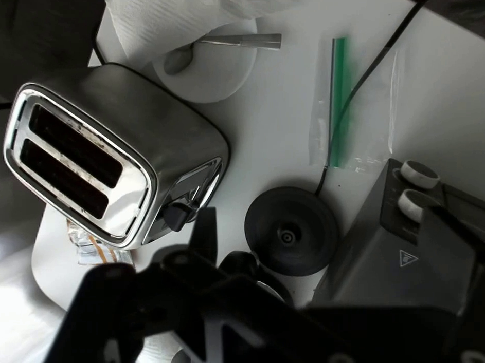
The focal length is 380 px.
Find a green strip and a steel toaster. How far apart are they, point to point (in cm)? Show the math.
Green strip: at (340, 71), depth: about 48.6 cm
Steel toaster: at (120, 137), depth: about 41.9 cm
Gap in the image plane: about 27.7 cm
Depth gap = 48.6 - 41.9 = 6.7 cm
Distance = sqrt(gap in the image plane^2 + depth gap^2) = sqrt(27.7^2 + 6.7^2) = 28.5 cm
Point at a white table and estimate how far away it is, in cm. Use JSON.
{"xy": [274, 132], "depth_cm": 53.7}
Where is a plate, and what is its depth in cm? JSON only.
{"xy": [217, 86], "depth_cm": 54.1}
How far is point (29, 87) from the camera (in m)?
0.444
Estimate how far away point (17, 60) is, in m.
1.588
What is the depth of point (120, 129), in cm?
43.0
